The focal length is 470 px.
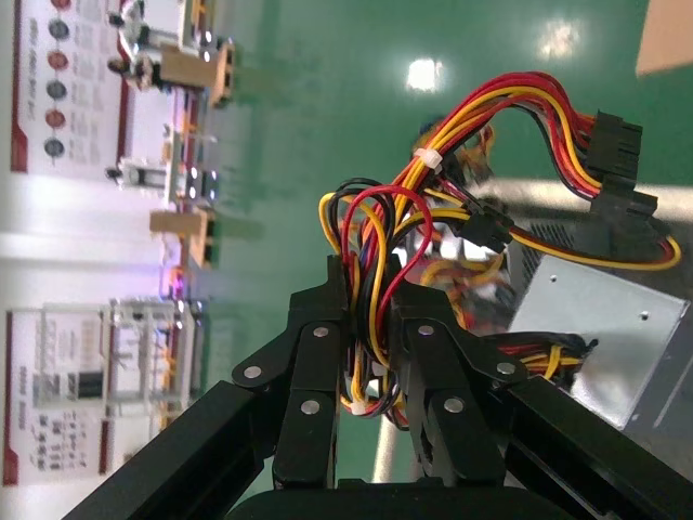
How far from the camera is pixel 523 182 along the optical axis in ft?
1.832

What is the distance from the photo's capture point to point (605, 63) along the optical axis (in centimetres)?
50.7

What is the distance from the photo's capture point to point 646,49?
18.10 inches

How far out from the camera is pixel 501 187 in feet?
1.915

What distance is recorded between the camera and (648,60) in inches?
18.09

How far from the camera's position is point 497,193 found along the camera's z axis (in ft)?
1.935

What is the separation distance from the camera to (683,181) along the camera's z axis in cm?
42.3

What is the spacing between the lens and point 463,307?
480 millimetres
